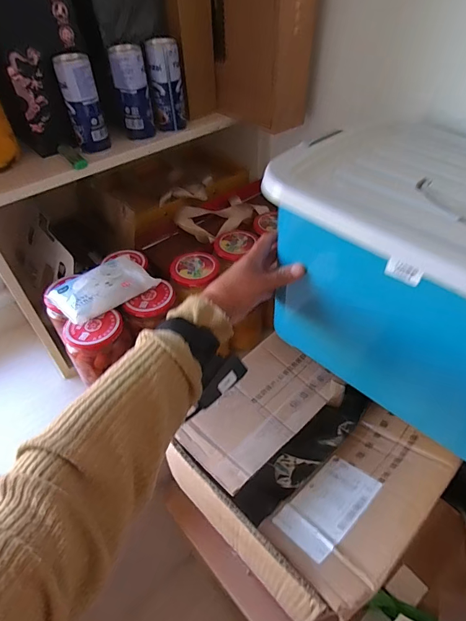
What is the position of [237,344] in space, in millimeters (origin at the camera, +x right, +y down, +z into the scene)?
(8, 71, 790)

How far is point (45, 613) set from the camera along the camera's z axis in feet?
0.667

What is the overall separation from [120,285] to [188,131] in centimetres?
32.0

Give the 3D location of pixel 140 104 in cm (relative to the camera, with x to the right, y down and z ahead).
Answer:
(-15.2, -33.9, 62.0)

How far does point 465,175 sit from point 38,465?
1.651 ft

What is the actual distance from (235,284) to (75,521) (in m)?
0.273

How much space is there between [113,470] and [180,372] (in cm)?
10.4

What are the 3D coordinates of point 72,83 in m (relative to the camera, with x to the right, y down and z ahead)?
(-0.237, -0.336, 0.558)

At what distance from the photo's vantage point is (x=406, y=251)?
35.3 centimetres

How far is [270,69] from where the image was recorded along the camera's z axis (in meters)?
0.591

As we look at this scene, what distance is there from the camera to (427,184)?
0.417 m

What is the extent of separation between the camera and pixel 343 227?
368mm

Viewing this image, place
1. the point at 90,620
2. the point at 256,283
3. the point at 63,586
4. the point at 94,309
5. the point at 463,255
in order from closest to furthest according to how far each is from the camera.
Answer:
the point at 63,586 < the point at 463,255 < the point at 256,283 < the point at 94,309 < the point at 90,620

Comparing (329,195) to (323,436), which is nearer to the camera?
(329,195)

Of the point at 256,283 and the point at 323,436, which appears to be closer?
the point at 256,283

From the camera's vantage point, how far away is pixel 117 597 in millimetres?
1193

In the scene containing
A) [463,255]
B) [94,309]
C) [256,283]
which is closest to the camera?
[463,255]

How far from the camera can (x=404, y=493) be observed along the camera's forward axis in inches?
17.85

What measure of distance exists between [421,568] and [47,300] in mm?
803

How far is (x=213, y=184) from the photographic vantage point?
2.774ft

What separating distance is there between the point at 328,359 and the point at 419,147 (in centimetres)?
30.6

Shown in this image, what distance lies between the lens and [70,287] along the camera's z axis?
1.899 ft
